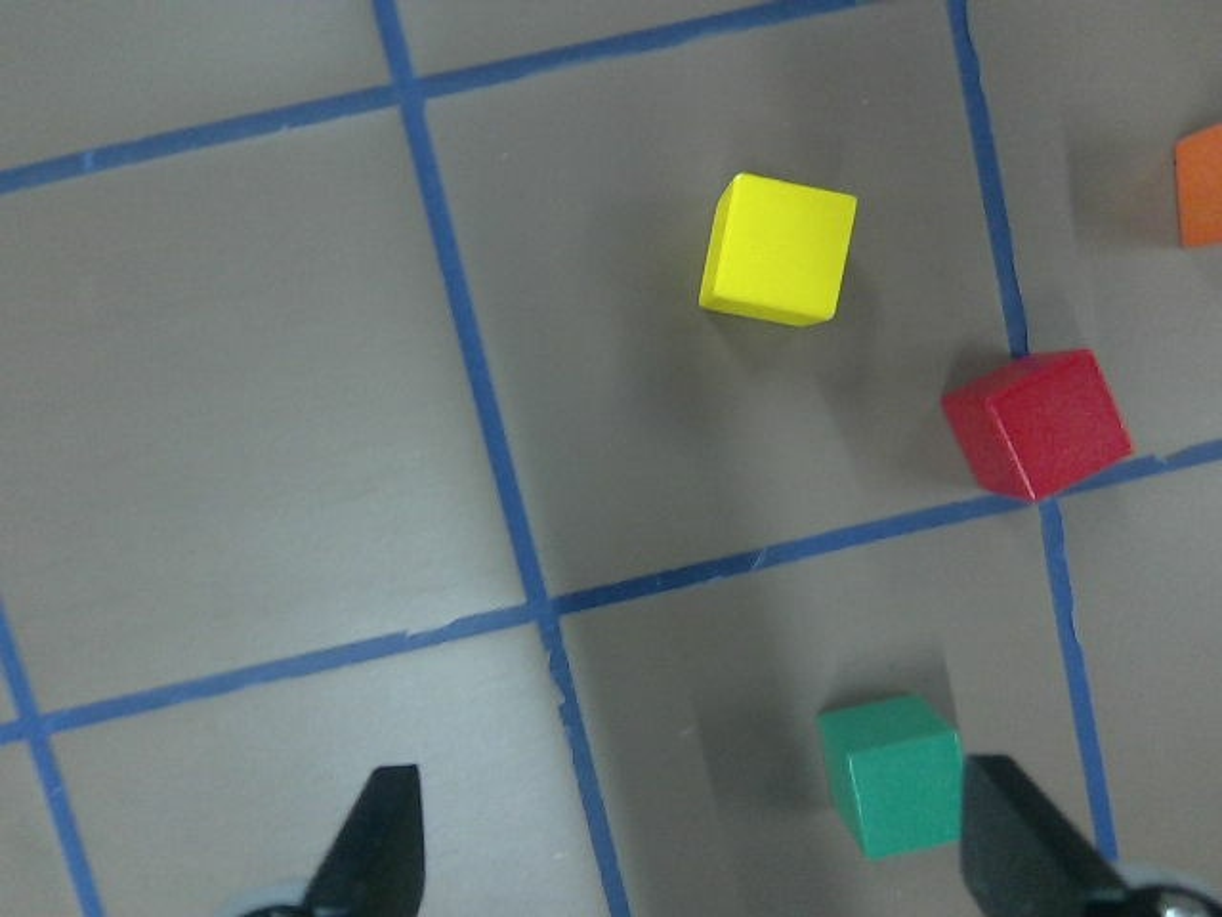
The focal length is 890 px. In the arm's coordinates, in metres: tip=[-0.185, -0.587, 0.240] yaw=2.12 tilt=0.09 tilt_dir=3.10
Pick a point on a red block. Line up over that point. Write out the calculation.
Red block: pixel (1037, 425)
Spot straight below the gripper: (620, 567)
Offset right in the picture ≈ 0.169 m
Offset up in the picture ≈ 0.062 m
Picture right, in the arm's axes = (cos(yaw), sin(yaw)) = (cos(2.12), sin(2.12)) = (-0.522, 0.853)
Picture up, in the arm's axes = (-sin(yaw), cos(yaw)) = (-0.853, -0.522)
Move = offset right * picture right + offset up * picture up = 0.169 * (-0.522, 0.853) + 0.062 * (-0.853, -0.522) = (-0.141, 0.112) m
Target = tip + move = (-0.185, -0.587) + (-0.141, 0.112) = (-0.326, -0.475) m
Length of the move = sqrt((-0.141)^2 + 0.112^2) = 0.180 m
Lined up already (within 0.02 m)? 0.180 >= 0.02, so no
